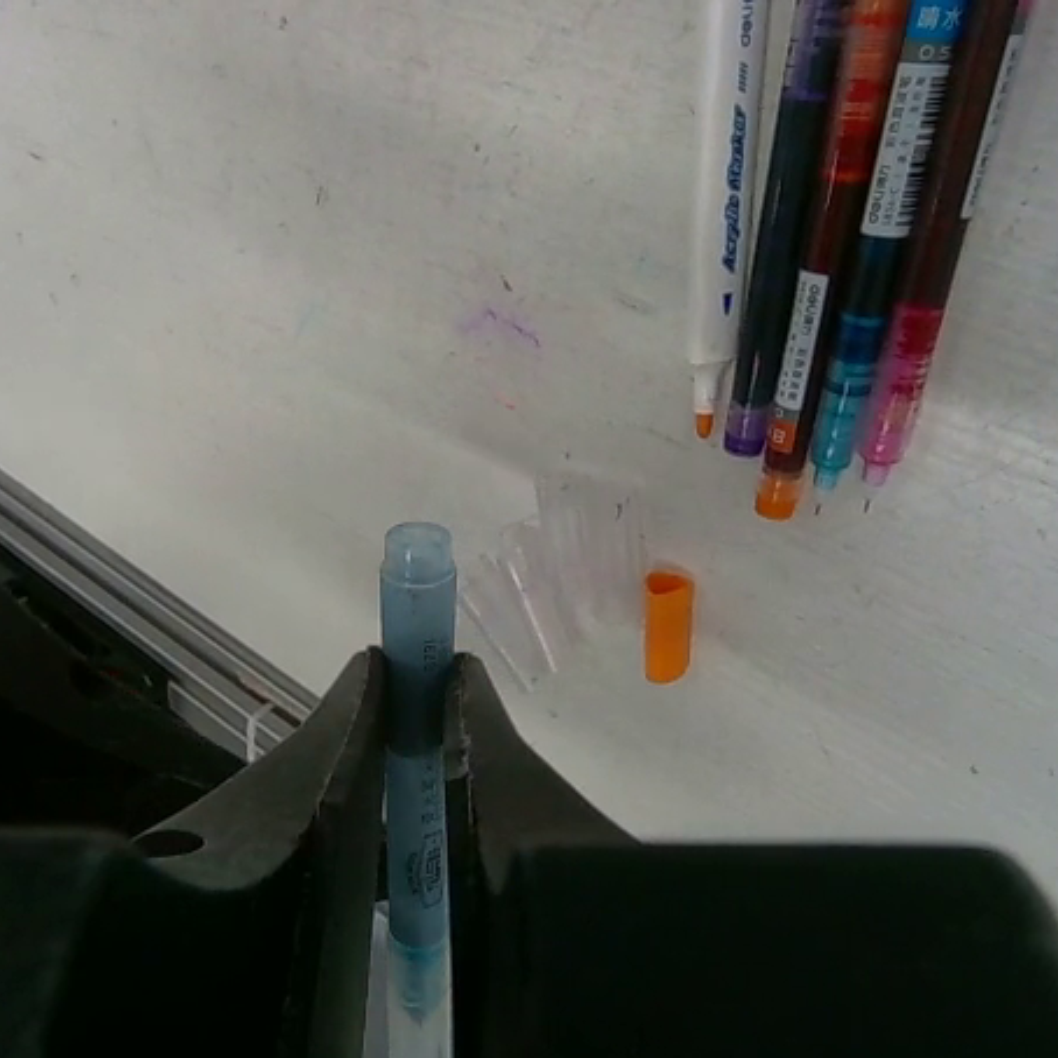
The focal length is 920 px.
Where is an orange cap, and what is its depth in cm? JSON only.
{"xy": [667, 625], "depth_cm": 25.0}
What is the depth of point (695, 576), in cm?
24.8
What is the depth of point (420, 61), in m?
0.227
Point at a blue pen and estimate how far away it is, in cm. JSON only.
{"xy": [418, 602], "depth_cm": 13.2}
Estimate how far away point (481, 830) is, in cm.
8.0
